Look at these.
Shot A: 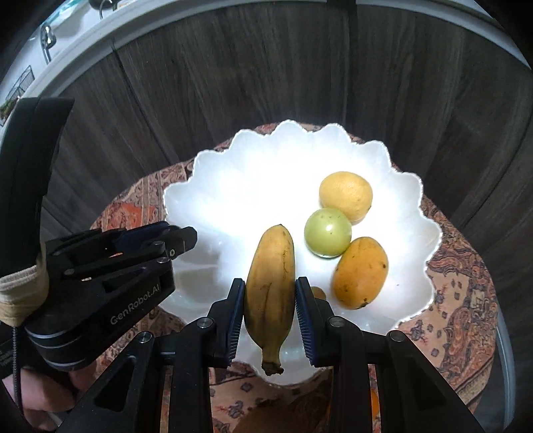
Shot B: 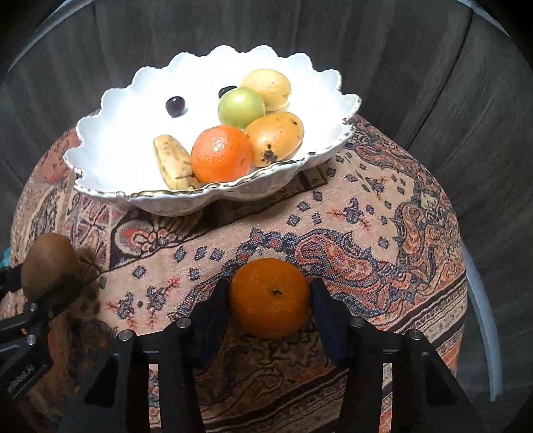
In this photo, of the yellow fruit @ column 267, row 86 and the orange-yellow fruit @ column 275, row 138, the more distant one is the yellow fruit.
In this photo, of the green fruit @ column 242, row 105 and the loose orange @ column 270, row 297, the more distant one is the green fruit.
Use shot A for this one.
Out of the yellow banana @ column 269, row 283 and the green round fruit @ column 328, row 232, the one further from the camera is the green round fruit.
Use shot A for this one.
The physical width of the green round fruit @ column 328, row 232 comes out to 0.047 metres.
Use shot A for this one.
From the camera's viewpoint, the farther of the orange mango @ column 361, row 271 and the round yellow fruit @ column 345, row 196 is the round yellow fruit.
